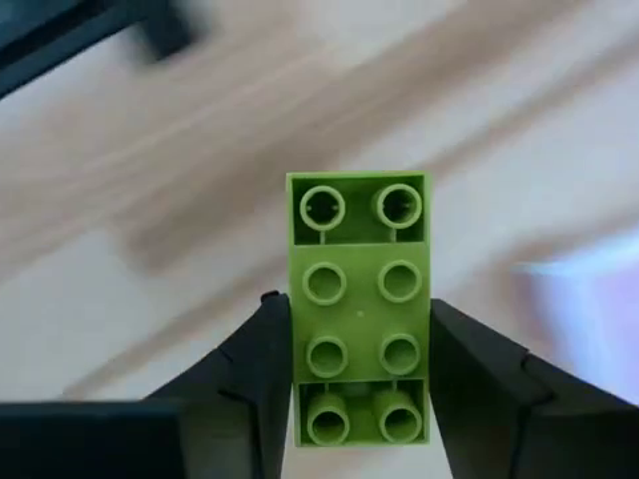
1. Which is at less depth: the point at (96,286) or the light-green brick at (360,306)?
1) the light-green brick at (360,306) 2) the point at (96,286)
1) the light-green brick at (360,306)
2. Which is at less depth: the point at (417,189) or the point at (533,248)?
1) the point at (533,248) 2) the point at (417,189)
2) the point at (417,189)
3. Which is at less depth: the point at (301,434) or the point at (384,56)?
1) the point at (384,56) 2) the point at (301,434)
2) the point at (301,434)
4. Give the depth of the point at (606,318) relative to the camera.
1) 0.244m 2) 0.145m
2) 0.145m
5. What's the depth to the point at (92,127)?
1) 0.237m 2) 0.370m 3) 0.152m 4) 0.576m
3) 0.152m
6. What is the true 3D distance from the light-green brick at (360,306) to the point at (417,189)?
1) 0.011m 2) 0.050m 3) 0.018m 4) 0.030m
4) 0.030m
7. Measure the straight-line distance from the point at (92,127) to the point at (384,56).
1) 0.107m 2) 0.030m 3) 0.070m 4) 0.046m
1) 0.107m
